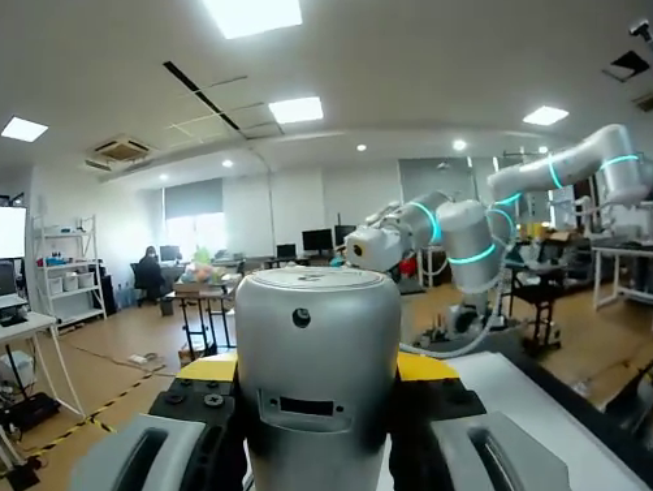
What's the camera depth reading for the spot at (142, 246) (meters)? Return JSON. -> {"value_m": 4.65}
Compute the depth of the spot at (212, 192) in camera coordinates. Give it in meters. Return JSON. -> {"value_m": 4.86}
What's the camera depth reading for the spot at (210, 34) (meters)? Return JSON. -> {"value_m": 1.45}
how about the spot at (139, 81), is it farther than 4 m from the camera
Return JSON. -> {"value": false}
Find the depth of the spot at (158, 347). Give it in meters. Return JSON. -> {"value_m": 2.54}
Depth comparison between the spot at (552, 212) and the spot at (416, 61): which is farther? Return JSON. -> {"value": "spot at (552, 212)"}
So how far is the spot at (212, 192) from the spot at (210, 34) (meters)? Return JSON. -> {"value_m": 3.69}
